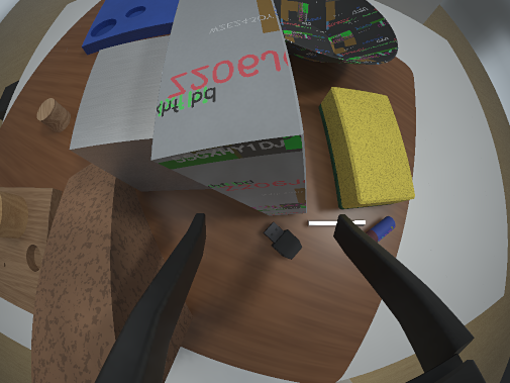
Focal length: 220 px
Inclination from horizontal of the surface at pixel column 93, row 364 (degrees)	38 deg
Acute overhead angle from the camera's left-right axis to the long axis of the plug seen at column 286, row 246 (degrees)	42 deg
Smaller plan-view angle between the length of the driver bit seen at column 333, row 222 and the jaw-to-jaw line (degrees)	0 deg
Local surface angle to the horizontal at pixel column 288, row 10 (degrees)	46 deg
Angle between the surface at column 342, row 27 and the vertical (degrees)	44 deg
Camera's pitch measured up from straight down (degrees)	14 deg
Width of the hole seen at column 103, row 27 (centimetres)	4 centimetres
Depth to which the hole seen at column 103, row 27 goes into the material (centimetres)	1 centimetre
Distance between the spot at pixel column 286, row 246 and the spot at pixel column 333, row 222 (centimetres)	5 centimetres
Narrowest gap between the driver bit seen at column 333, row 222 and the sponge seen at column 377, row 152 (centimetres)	1 centimetre
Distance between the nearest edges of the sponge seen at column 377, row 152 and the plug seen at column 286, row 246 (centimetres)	5 centimetres
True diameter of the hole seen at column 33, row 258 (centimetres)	3 centimetres
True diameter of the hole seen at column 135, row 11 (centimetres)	3 centimetres
